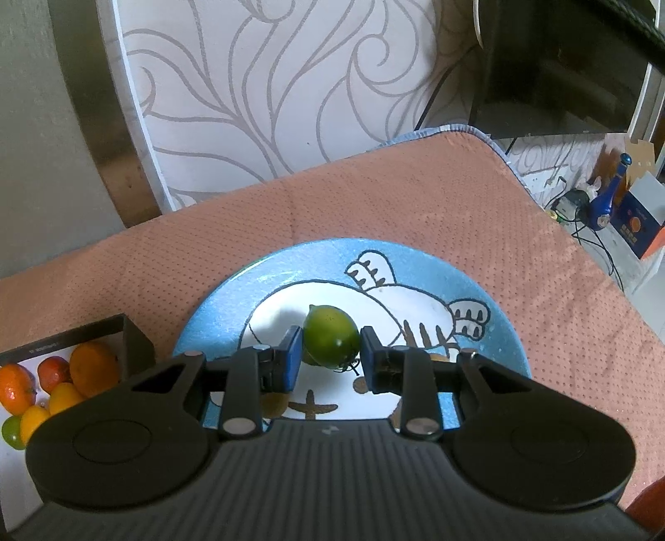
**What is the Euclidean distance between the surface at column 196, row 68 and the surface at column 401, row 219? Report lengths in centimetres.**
Approx. 29.4 cm

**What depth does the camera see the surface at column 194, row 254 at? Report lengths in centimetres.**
Approx. 25.5 cm

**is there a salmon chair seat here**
No

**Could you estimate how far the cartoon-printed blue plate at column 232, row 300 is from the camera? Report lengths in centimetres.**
Approx. 19.2 cm

